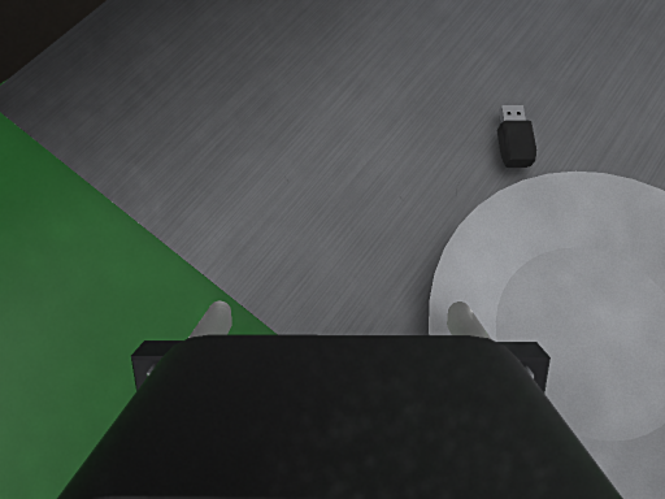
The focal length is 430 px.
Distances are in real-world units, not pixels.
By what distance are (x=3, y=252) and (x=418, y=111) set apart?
0.235 meters

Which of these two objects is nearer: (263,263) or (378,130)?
(263,263)

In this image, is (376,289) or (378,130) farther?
(378,130)

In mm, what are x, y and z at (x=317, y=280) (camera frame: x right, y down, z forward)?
(-7, 15, 210)

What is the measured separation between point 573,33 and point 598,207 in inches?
4.94

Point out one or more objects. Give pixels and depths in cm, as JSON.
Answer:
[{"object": "plate", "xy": [578, 306], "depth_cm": 20.0}, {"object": "plug", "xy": [516, 138], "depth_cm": 22.4}]

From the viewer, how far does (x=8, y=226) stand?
22.4 centimetres

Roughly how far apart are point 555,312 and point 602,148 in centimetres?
10.1

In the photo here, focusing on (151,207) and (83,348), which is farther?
(151,207)

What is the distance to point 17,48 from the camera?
502 millimetres

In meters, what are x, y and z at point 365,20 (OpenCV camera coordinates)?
(0.021, -0.143, 0.266)

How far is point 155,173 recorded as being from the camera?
23.1 centimetres

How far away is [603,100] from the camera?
0.801 ft

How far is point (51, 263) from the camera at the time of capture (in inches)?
8.55

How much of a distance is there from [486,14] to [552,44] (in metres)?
0.044

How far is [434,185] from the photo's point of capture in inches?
8.93

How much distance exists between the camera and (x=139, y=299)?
21.1cm

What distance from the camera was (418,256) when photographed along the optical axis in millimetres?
214
